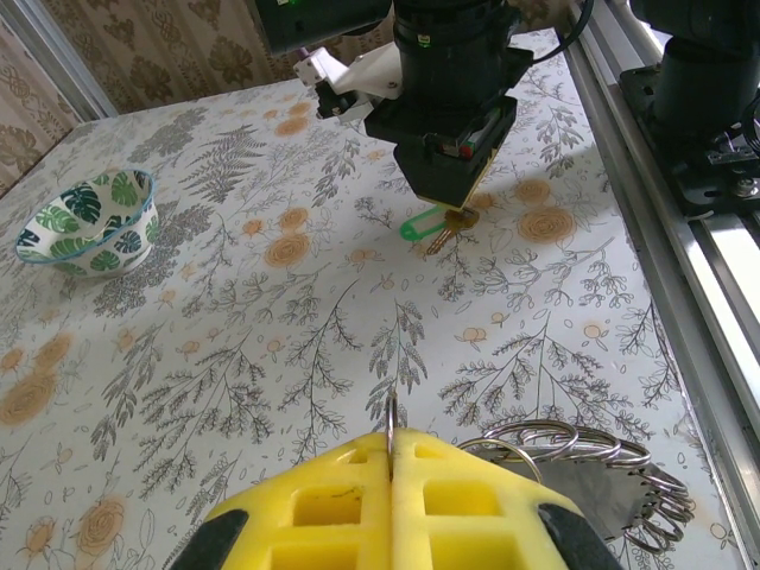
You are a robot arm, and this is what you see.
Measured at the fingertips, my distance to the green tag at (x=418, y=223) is twenty-eight centimetres.
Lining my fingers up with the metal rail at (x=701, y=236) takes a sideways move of twenty centimetres to the right.
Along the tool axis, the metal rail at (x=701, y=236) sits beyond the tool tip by twenty-one centimetres.
